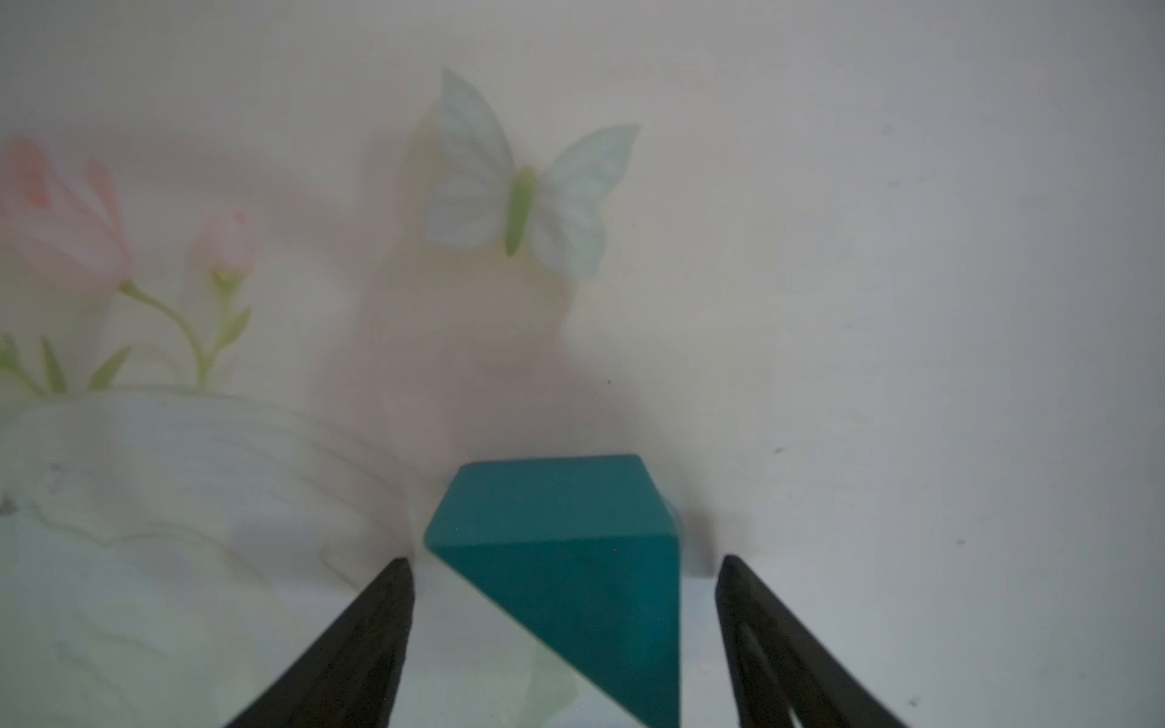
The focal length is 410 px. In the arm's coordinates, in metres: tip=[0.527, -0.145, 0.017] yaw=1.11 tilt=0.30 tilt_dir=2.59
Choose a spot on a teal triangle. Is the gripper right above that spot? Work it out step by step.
Teal triangle: pixel (567, 542)
Spot straight below the gripper: (570, 583)
Offset right in the image ≈ -0.001 m
Offset up in the image ≈ 0.024 m
Image right, in the arm's axes = (cos(yaw), sin(yaw)) = (cos(1.11), sin(1.11)) = (0.445, 0.896)
Image up, in the arm's axes = (-sin(yaw), cos(yaw)) = (-0.896, 0.445)
Move = offset right × image right + offset up × image up = -0.001 × (0.445, 0.896) + 0.024 × (-0.896, 0.445) = (-0.022, 0.010) m
New position = tip + move = (0.527, -0.145) + (-0.022, 0.010) = (0.505, -0.135) m
Distance to move = √((-0.022)² + 0.010²) = 0.024 m
Lined up (within 0.02 m)? 0.024 ≥ 0.02, so no
